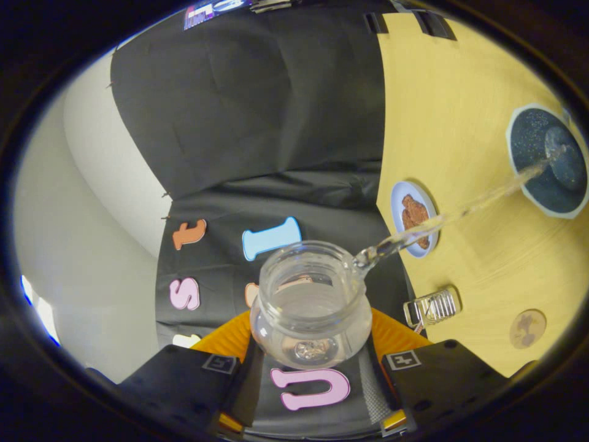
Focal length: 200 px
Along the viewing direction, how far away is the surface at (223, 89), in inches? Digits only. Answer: 29.8
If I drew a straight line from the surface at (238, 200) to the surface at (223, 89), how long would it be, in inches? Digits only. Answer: 29.4
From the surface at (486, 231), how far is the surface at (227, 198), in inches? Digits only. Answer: 49.8
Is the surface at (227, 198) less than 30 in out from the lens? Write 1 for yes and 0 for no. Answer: 0
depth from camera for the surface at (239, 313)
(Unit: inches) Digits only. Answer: 30.4
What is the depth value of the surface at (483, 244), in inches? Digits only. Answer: 7.9
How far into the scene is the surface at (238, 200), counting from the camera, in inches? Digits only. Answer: 46.4
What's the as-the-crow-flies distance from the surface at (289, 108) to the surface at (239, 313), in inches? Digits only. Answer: 43.7
